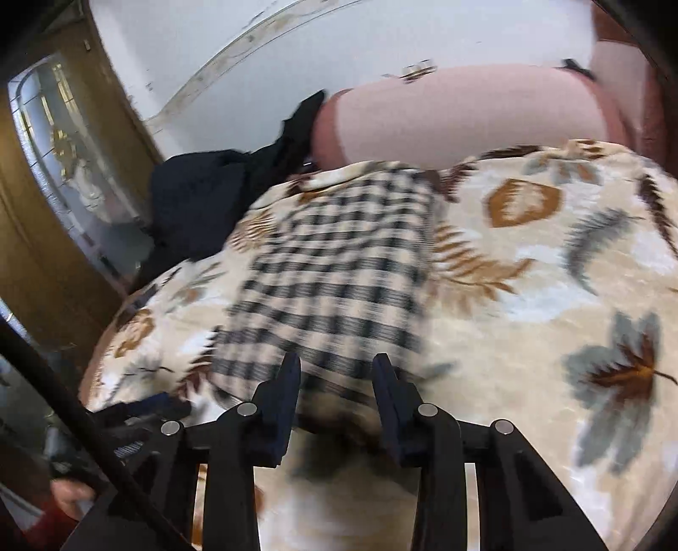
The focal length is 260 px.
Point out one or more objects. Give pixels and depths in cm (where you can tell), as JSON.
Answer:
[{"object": "garment", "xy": [335, 263], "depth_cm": 24.5}, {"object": "glass panel", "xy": [51, 170]}]

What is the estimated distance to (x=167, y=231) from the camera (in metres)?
0.544

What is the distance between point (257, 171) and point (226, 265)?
286 millimetres

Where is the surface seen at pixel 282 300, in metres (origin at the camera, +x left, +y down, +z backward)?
(0.050, 0.008, -0.245)

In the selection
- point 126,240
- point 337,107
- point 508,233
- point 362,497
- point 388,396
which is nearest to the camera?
point 388,396

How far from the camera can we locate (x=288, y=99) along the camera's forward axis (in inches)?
28.11

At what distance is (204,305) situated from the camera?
37.8 centimetres

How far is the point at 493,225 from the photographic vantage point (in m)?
0.283

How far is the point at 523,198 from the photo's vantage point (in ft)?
0.960

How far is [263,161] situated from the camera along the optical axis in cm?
60.2

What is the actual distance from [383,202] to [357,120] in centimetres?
35.6

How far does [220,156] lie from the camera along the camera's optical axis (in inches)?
22.41

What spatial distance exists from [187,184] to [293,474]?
62.9 centimetres

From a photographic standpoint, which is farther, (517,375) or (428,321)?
(428,321)

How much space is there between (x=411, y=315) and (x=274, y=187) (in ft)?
1.620

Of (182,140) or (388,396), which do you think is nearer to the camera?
(388,396)

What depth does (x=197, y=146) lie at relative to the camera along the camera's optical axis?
959 mm

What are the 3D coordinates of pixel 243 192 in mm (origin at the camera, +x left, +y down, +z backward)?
(214, -236, -560)
